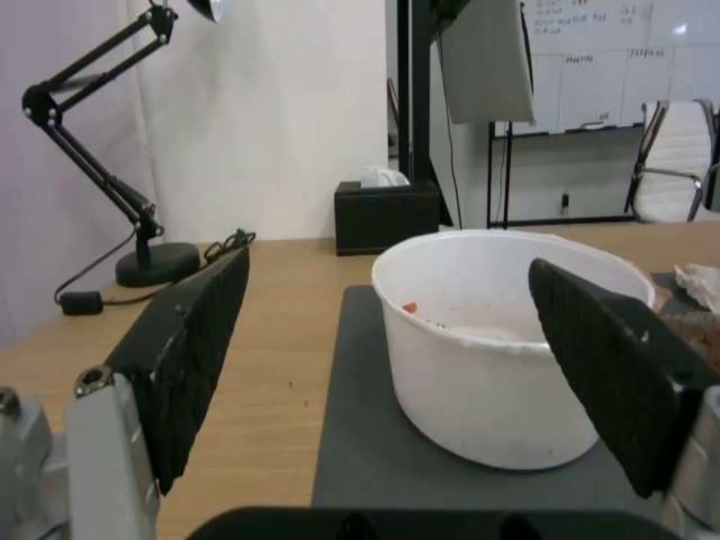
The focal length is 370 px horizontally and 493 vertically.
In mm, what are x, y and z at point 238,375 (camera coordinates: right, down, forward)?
(-134, 87, 404)

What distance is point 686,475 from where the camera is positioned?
0.072 m

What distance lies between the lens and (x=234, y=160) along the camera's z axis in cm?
81.2

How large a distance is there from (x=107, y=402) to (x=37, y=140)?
38.79 inches

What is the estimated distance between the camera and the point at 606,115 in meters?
2.697

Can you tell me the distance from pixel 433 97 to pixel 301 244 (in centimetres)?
232.3

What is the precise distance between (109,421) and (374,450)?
10.18 inches

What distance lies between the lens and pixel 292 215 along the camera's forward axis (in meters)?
0.834

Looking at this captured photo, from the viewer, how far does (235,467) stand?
0.296m

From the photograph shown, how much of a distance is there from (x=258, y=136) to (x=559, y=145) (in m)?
2.821

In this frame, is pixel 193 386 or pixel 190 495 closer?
pixel 193 386

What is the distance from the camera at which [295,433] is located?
0.325 meters

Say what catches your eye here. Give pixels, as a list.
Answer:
- bowl [510,344]

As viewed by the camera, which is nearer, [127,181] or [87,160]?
[87,160]

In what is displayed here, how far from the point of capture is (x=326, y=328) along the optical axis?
0.481m

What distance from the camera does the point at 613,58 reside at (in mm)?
2618

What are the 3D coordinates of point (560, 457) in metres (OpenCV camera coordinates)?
(0.148, 0.103, 0.265)

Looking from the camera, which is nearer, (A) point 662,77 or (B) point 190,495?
(B) point 190,495
